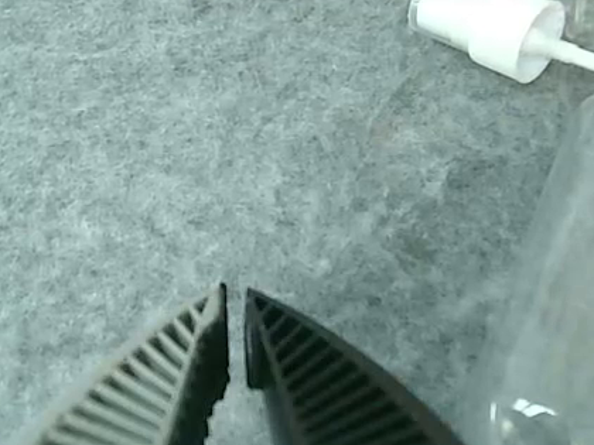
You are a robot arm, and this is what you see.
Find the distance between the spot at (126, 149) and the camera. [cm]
Approx. 20.6 centimeters.
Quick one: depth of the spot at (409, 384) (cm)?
Approx. 16.4 centimeters.
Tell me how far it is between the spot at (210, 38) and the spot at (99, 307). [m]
Approx. 0.098 meters.
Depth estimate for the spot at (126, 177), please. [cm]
Approx. 20.2 centimeters.
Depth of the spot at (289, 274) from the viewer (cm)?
Approx. 18.1 centimeters.
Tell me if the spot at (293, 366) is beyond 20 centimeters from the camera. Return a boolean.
False
